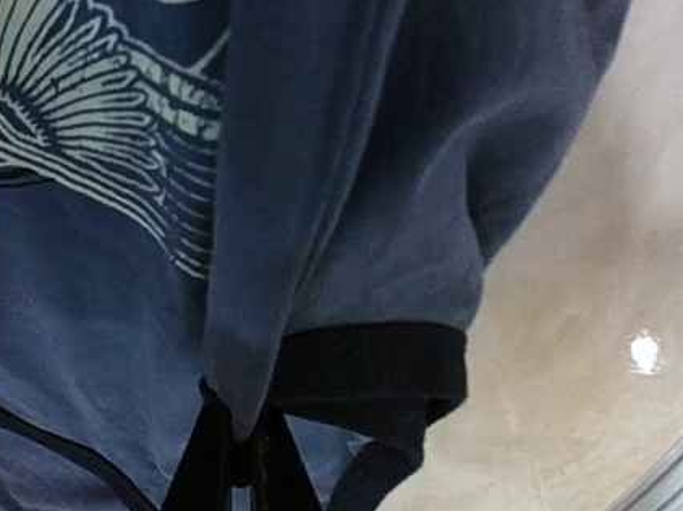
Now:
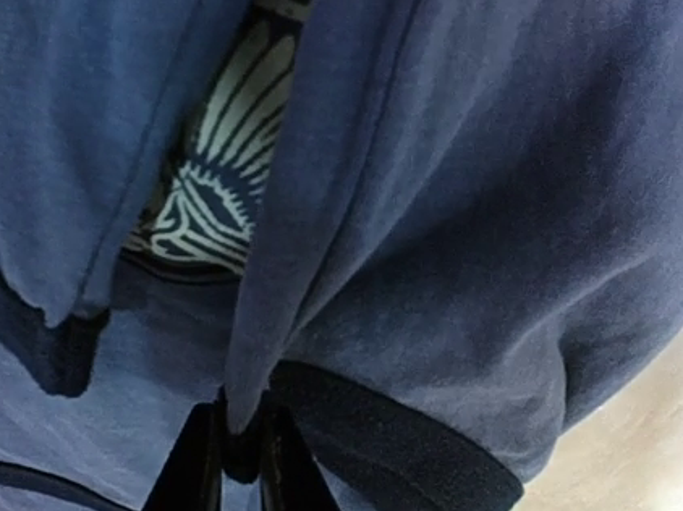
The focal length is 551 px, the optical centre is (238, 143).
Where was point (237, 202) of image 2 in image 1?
[25, 112]
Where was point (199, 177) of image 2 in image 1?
out of view
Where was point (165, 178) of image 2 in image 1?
out of view
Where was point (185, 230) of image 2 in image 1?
out of view
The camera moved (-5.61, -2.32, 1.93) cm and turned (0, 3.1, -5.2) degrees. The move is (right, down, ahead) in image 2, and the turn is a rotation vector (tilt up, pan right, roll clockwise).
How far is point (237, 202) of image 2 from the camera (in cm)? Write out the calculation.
Match in image 1: (25, 112)
Lens distortion: too large to triangulate
Depth ≈ 10.2 cm
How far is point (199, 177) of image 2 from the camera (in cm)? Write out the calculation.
Match in image 1: out of view, so can't triangulate
Depth ≈ 10.0 cm
